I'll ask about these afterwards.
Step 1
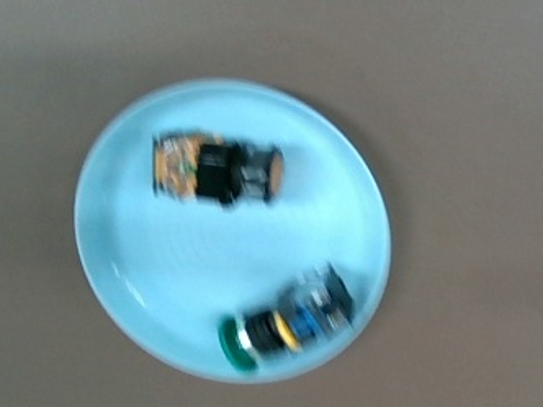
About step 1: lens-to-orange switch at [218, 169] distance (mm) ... 353
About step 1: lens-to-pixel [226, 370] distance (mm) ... 404
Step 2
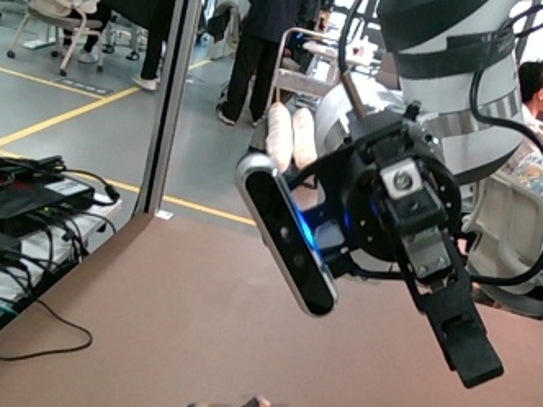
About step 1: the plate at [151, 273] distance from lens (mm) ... 410
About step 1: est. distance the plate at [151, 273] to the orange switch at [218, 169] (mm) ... 97
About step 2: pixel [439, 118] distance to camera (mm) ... 483
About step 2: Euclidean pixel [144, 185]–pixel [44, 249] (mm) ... 315
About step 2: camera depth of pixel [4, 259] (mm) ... 1102
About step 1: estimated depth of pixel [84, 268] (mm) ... 401
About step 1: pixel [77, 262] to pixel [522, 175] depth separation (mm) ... 65
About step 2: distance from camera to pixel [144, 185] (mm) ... 1444
